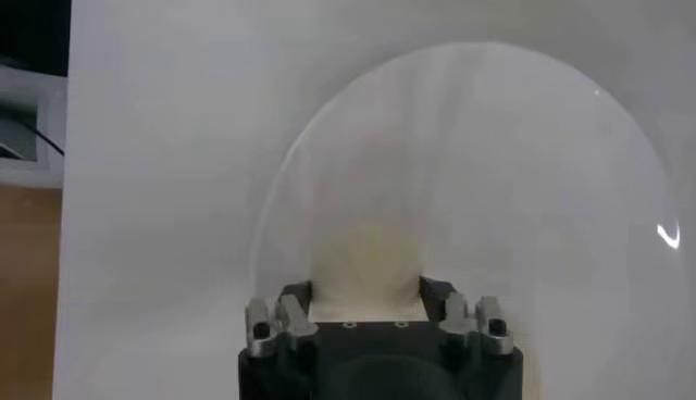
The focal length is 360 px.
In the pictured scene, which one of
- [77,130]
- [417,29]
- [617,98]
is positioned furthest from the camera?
[617,98]

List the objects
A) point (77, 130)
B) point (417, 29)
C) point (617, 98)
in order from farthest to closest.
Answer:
1. point (617, 98)
2. point (417, 29)
3. point (77, 130)

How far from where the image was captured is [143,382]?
0.752ft

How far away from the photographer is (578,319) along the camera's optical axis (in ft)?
0.90

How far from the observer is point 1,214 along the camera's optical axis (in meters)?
0.78

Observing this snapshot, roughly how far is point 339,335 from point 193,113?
6.71 inches

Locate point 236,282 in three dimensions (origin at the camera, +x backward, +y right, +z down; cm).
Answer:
(-23.7, -7.6, 5.0)

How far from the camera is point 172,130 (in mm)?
231

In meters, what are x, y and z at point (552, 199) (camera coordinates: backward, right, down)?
(-0.266, 0.151, -0.005)

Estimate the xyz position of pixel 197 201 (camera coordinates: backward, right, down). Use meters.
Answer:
(-0.233, -0.100, -0.003)

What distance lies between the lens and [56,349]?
22.1 centimetres

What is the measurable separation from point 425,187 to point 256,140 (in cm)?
12.0

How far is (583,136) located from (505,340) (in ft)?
0.61

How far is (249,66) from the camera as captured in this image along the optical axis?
0.24 m

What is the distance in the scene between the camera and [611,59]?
0.917 ft

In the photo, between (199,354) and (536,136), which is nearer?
(199,354)

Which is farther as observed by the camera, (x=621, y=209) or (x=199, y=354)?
(x=621, y=209)

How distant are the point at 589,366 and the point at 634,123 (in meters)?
0.19

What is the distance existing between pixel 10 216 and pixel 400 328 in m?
0.99

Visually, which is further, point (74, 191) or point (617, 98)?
point (617, 98)

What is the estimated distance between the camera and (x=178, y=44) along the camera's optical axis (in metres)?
0.23

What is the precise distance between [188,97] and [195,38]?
3.9 cm

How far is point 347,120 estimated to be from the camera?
23.5 centimetres
